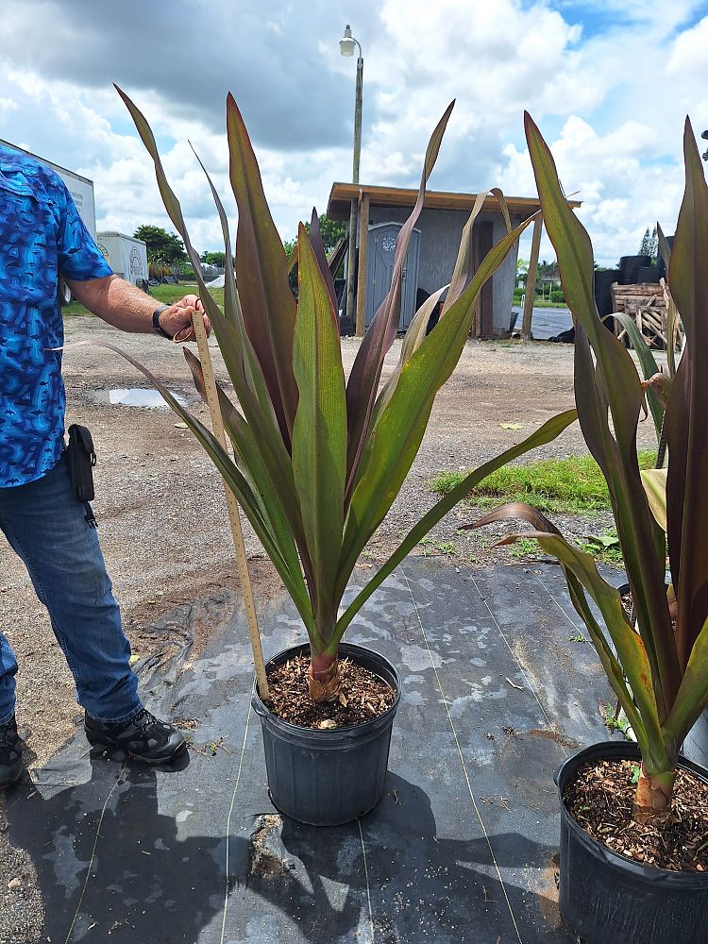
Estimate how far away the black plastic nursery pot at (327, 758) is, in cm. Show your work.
Opposite edges: (343, 642), (341, 825)
True size ≈ 36.5 cm
Size in the image = sqrt((343 - 341)^2 + (825 - 642)^2) = 183 px
Focal length ≈ 640 px
Depth = focal length * true size / size in the image = 640 * 36.5 / 183 = 127.7 cm
